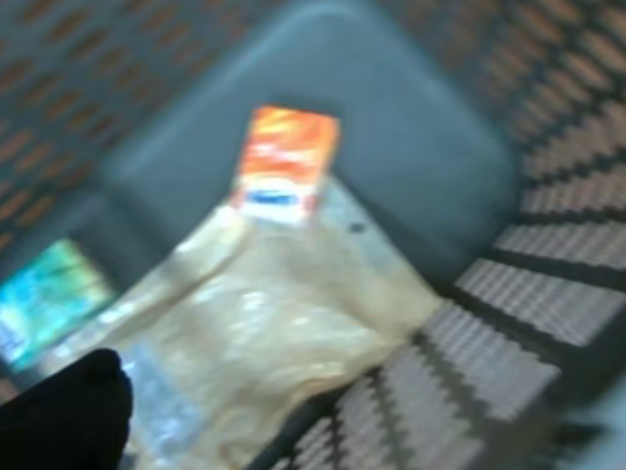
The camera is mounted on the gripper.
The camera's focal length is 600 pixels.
With sorted(objs, key=lambda o: o.x), would the grey basket at x=572, y=30 appear before or after a detection at the image's centre column?
after

Which side, left or right, should the arm veer to deliberately nudge the grey basket at x=572, y=30?
right

